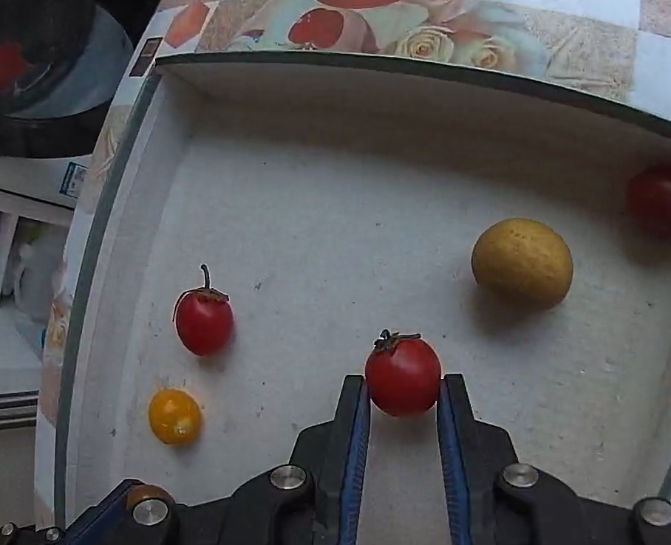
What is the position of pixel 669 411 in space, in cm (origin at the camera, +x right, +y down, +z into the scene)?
(8.7, 3.7, 9.2)

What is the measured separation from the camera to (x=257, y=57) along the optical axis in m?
0.143

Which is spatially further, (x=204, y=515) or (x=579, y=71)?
(x=579, y=71)

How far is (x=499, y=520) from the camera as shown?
66mm

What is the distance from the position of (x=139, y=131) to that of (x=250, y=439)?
12.9 cm

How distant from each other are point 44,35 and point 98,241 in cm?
76.8

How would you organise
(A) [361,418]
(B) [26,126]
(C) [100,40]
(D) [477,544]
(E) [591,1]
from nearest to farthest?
1. (D) [477,544]
2. (A) [361,418]
3. (E) [591,1]
4. (B) [26,126]
5. (C) [100,40]

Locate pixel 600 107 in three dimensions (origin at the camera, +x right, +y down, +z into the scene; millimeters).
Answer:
(66, -43, 96)

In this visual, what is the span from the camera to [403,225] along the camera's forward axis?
0.144 meters

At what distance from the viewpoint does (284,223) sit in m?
0.164

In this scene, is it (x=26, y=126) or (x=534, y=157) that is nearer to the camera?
(x=534, y=157)

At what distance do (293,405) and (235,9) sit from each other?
188 mm

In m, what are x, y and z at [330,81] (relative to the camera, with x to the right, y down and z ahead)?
(-0.003, -0.062, 0.140)

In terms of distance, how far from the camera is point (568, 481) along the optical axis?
0.114m

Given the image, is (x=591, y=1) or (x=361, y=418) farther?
(x=591, y=1)

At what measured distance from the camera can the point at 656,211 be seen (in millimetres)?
101

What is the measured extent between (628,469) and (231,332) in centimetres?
14.4

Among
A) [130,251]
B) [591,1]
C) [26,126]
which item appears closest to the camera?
[591,1]

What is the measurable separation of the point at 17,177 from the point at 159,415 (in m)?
0.800

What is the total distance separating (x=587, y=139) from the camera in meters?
0.110

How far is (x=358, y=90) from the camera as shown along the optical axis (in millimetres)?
139

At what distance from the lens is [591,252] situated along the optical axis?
0.119 m

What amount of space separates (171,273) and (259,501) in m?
0.135
